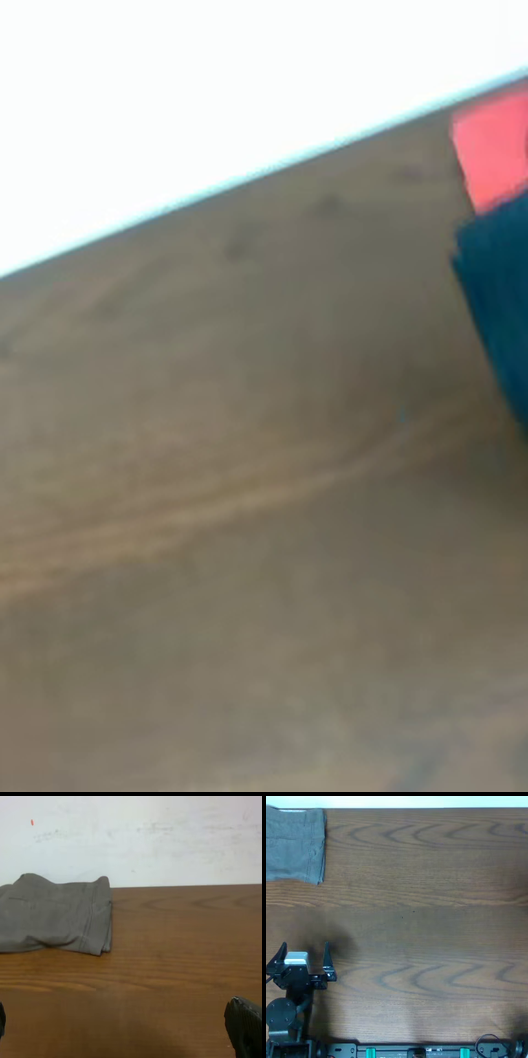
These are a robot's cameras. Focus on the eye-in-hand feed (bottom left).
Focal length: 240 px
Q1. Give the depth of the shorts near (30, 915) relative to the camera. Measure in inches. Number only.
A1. 17.3

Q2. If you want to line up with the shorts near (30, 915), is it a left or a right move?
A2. left

